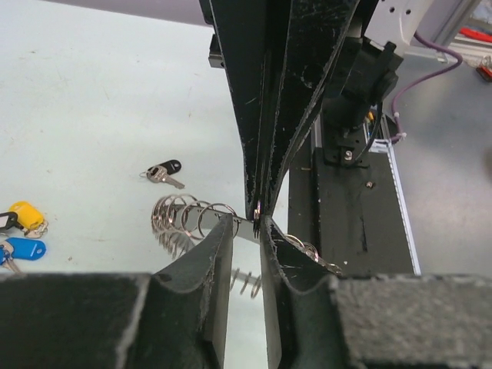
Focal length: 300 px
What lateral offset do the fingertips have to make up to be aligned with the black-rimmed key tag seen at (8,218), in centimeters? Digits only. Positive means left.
+27.2
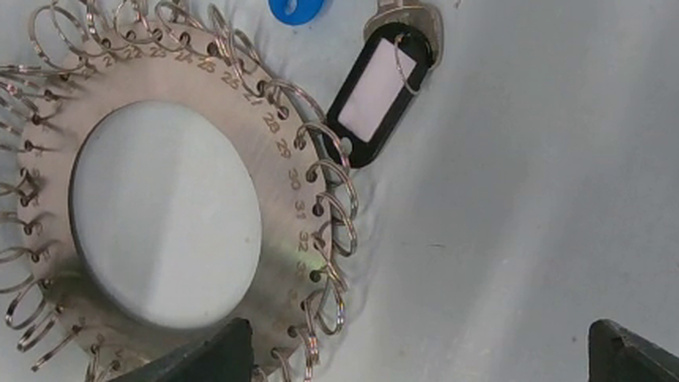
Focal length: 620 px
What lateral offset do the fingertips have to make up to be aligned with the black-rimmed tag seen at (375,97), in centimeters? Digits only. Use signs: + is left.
+1.4
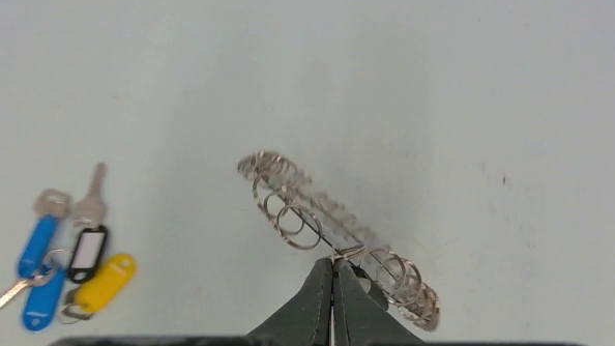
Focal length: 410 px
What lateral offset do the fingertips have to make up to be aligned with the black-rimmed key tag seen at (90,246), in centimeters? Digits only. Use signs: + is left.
+17.9
